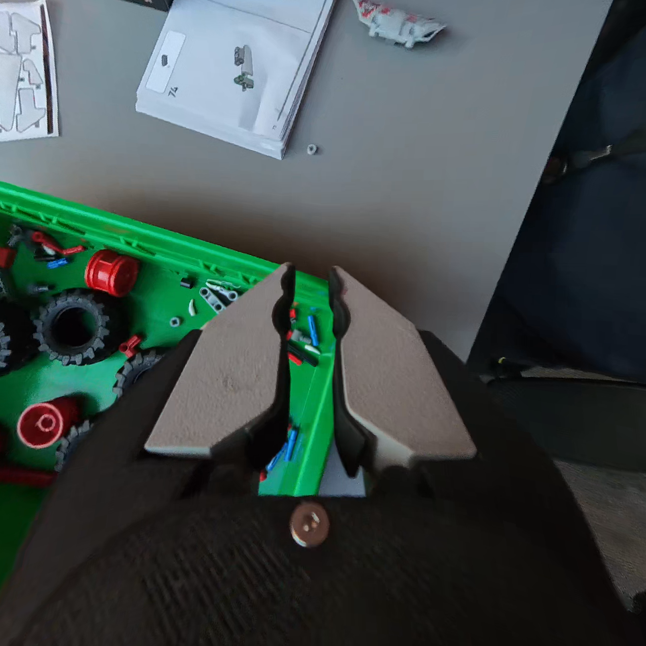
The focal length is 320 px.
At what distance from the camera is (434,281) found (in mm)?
271

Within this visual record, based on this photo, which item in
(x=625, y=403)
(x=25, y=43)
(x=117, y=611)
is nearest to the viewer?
(x=117, y=611)

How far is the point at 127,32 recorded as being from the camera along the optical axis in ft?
0.809

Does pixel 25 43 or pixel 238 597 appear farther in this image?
pixel 25 43

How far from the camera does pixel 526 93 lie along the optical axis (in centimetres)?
27.3

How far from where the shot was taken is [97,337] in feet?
0.732

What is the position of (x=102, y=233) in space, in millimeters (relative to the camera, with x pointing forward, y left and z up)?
(180, 128, 53)

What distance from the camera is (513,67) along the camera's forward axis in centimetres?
27.1

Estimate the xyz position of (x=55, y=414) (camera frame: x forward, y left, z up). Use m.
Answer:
(0.234, 0.194, -0.065)

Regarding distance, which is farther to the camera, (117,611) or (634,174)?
(634,174)

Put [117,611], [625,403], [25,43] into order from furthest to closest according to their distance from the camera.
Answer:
1. [625,403]
2. [25,43]
3. [117,611]

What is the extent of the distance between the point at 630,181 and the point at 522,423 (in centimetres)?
25.0

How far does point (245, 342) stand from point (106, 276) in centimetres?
18.9

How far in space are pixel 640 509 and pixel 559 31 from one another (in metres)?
1.508

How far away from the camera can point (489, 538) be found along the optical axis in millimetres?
52

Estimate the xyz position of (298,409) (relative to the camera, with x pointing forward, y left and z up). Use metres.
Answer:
(0.263, 0.020, -0.067)

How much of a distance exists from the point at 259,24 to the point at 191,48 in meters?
0.060

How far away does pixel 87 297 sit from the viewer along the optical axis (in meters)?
0.222

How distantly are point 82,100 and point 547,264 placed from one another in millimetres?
459

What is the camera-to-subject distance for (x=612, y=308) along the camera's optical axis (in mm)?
303

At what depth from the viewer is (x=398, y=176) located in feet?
0.875

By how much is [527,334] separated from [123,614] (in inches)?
19.81

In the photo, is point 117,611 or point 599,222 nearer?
point 117,611
